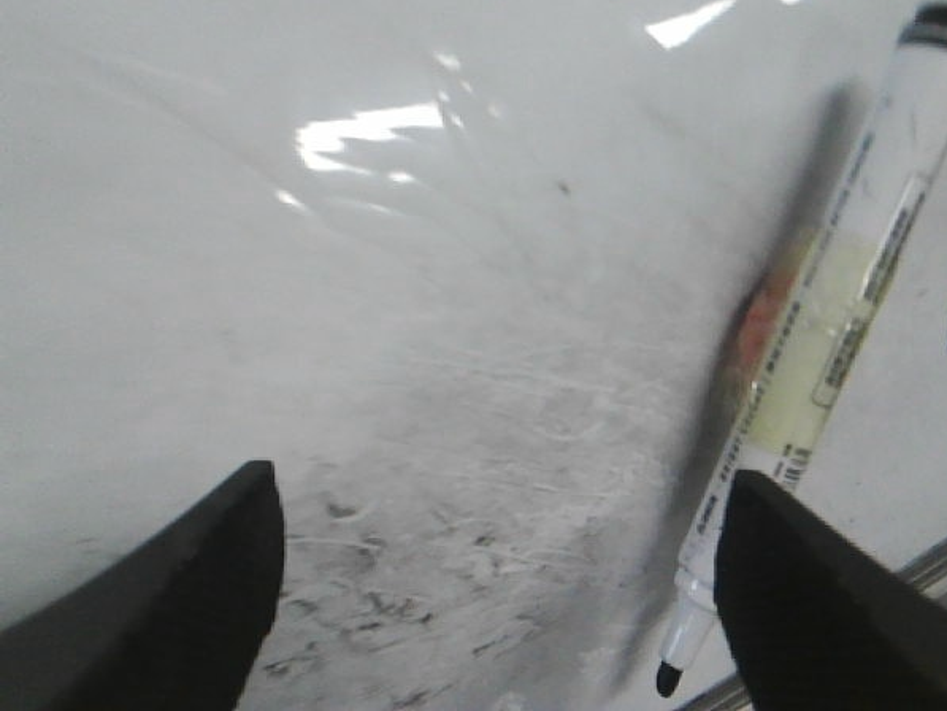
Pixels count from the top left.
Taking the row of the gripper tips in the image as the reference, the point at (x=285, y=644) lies below it.
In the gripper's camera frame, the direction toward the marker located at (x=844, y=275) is up.
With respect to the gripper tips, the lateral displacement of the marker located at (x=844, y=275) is 2.6 inches to the right.
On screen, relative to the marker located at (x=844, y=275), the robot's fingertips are lower.
